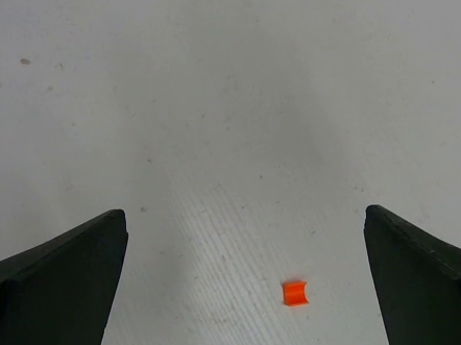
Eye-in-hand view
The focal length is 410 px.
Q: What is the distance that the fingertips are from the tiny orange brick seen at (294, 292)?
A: My estimate: 17.5 centimeters.
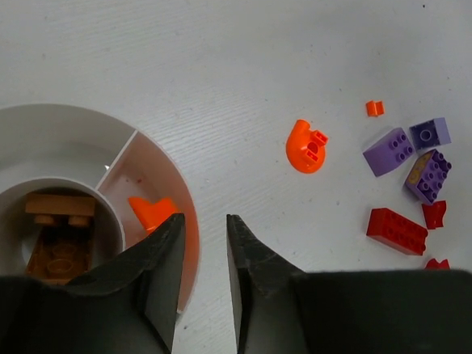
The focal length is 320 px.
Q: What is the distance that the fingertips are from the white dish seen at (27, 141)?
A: My estimate: 10.8 centimeters.
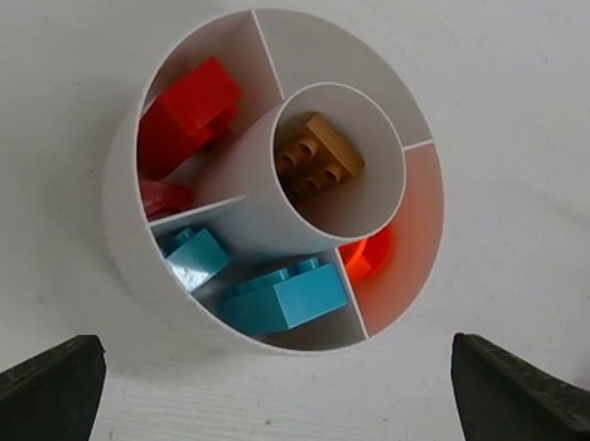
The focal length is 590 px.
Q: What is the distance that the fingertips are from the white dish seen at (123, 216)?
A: My estimate: 11.3 centimeters.
